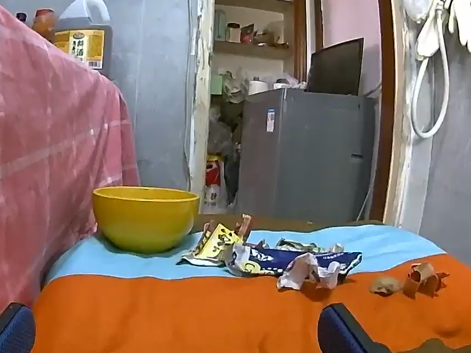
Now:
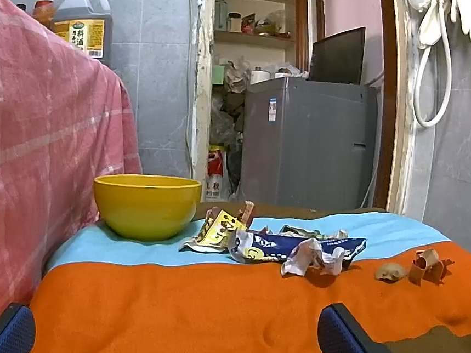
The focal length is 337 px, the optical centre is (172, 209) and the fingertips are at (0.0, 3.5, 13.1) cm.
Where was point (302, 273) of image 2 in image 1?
[298, 287]
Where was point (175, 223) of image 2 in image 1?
[173, 236]
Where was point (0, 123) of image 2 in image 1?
[2, 138]
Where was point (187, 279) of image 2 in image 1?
[184, 293]
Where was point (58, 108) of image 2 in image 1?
[58, 121]
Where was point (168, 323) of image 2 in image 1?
[165, 336]
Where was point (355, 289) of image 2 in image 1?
[349, 303]
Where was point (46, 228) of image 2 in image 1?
[45, 241]
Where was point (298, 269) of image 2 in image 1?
[294, 282]
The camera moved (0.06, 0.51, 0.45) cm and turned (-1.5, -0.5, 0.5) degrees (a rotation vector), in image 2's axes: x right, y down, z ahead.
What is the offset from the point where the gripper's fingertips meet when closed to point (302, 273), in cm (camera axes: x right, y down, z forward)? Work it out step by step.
Same point in image 1: (298, 287)
Lens distortion: too large to triangulate
Depth ≈ 28.6 cm
Right of the camera ≈ 11.8 cm
Down from the camera ≈ 5.9 cm
From the fingertips = (right, down, depth) − fingertips = (11.8, 5.9, 28.6) − (0.0, 3.5, 13.1) = (11.8, 2.4, 15.5) cm
Between the fingers? no
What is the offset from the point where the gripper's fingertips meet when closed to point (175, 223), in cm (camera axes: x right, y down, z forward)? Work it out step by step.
Same point in image 1: (173, 236)
Lens distortion: small
With the camera's turn undone = (173, 236) rotated by (1.5, 0.5, -0.5) degrees = (176, 227)
Parallax in y = 227 − 223 = 4 px, too small to triangulate
Depth ≈ 39.6 cm
Right of the camera = (x − centre x) × depth ÷ focal length = (175 − 172) × 39.6 ÷ 337 = 0.4 cm
Down from the camera = (y − centre y) × depth ÷ focal length = (223 − 209) × 39.6 ÷ 337 = 1.6 cm
From the fingertips = (right, down, depth) − fingertips = (0.4, 1.6, 39.6) − (0.0, 3.5, 13.1) = (0.4, -1.9, 26.5) cm
Between the fingers? no
